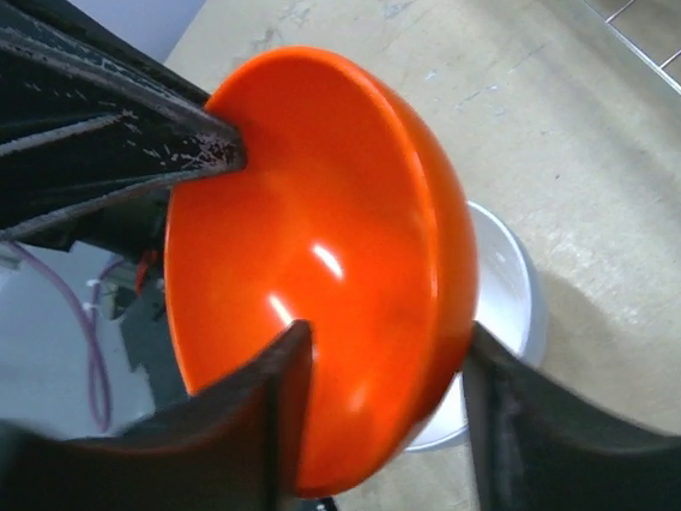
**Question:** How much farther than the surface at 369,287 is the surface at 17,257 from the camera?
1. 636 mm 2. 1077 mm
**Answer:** 1

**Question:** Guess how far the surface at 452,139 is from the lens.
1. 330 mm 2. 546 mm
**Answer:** 1

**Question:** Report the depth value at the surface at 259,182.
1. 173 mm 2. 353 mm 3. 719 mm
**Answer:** 1

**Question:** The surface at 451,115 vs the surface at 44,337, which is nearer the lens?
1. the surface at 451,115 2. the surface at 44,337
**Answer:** 1

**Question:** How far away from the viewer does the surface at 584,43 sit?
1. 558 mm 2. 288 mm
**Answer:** 2

